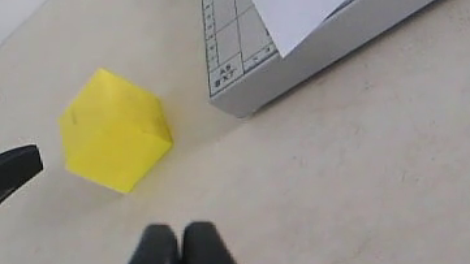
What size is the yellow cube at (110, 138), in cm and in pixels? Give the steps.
Physical span: about 8.4 cm
Endpoints: (83, 176), (146, 91)
Span in the image = sqrt((146 - 83)^2 + (176 - 91)^2) = 106 px
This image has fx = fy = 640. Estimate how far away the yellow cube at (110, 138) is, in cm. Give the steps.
Depth = focal length * physical span / span in the image = 640 * 8.4 / 106 = 50.7 cm
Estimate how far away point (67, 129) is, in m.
0.504
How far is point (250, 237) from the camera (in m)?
0.392
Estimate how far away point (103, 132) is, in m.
0.467
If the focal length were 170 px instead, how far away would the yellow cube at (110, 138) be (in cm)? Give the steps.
Depth = focal length * physical span / span in the image = 170 * 8.4 / 106 = 13.5 cm
